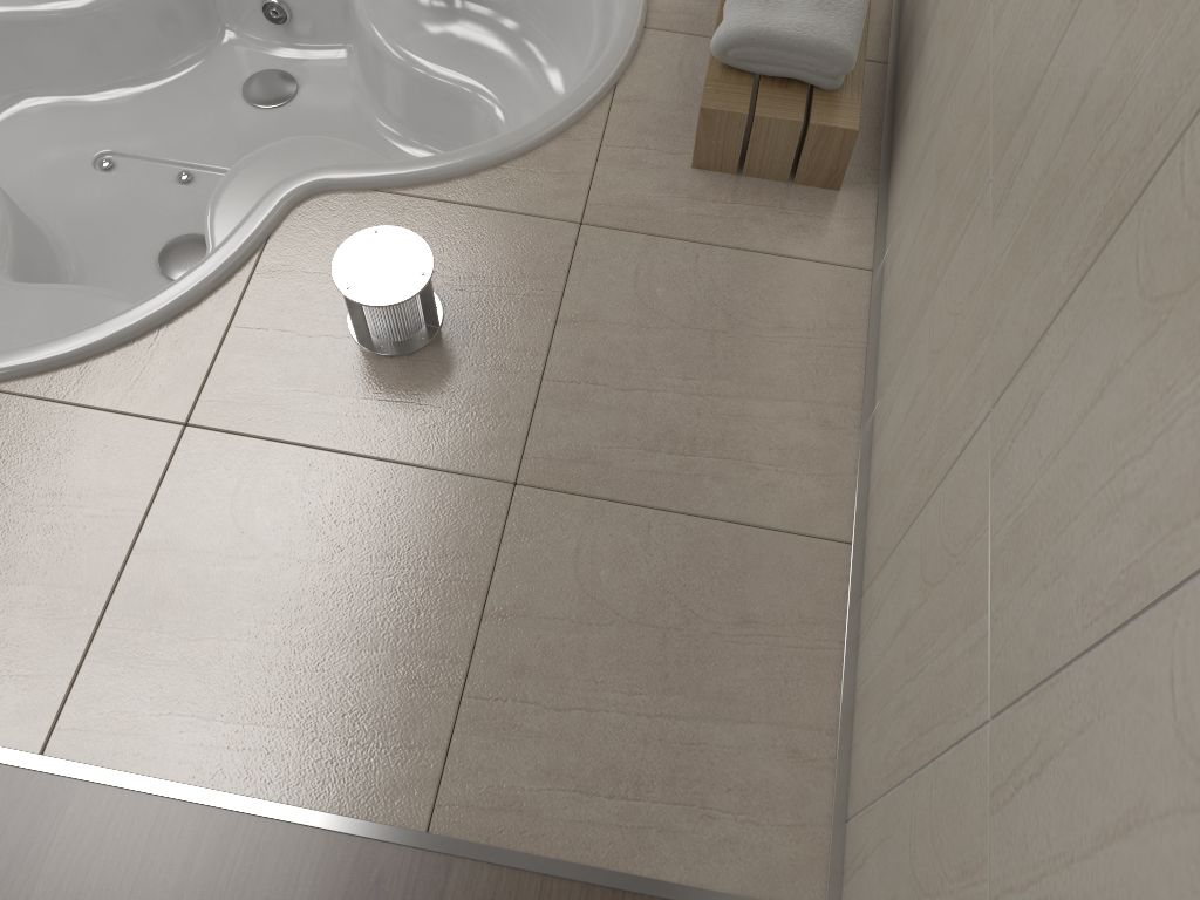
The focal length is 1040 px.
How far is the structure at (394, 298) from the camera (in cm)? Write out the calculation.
Edges: (386, 225), (386, 355)
Physical size ≈ 19.8 cm
Apparent size = 355 − 225 = 130 px
Distance from the camera = focal length × physical size / apparent size = 1040 × 19.8 / 130 = 158.4 cm
